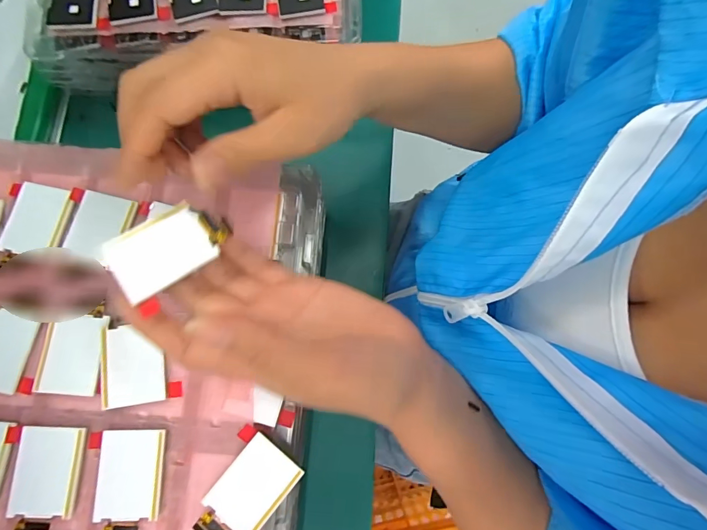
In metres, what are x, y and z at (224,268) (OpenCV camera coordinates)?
(-0.072, 0.002, 0.223)

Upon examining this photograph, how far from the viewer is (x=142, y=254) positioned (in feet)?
0.660

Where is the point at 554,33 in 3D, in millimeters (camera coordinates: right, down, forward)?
(135, -155, 271)

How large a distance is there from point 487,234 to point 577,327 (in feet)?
0.238

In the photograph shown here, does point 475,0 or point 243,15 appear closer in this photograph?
point 243,15

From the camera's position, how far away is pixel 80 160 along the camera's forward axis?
0.267m

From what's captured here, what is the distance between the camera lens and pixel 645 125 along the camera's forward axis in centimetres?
13.8

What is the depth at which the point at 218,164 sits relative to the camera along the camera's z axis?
0.175 meters

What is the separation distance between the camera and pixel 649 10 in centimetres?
18.3

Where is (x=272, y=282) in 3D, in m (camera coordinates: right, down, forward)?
(-0.045, 0.010, 0.223)

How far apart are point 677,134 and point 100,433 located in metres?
0.307

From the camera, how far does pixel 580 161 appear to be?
198 mm

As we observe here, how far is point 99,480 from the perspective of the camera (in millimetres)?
228

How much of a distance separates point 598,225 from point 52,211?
0.305 m

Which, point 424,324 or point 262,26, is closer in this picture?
point 424,324

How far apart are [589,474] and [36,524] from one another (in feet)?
0.922

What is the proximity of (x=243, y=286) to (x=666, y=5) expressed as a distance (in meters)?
0.219

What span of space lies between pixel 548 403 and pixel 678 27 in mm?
162

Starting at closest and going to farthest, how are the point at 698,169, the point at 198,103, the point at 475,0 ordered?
the point at 698,169 < the point at 198,103 < the point at 475,0

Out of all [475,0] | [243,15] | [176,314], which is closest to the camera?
[176,314]

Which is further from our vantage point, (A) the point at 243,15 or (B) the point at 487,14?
(B) the point at 487,14

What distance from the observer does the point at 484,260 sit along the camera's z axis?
22.7 centimetres

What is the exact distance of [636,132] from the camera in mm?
140
